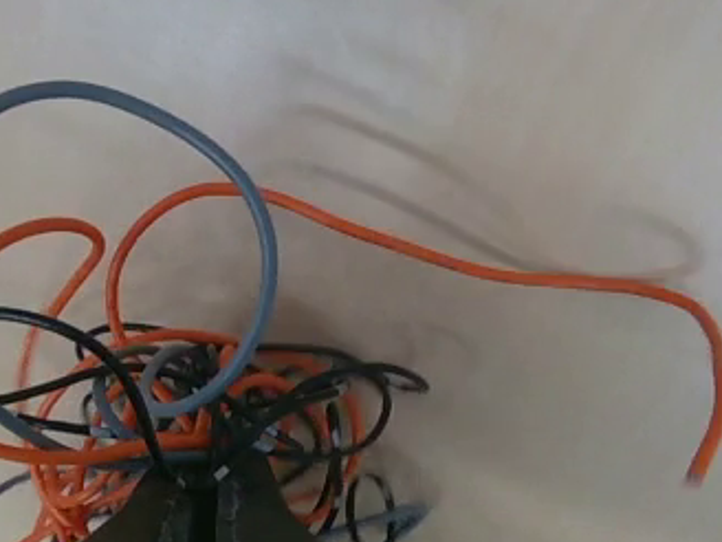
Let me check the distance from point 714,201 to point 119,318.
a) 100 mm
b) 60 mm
a
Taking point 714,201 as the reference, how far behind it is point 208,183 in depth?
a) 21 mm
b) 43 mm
a
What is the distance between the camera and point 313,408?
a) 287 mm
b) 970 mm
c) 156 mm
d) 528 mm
c
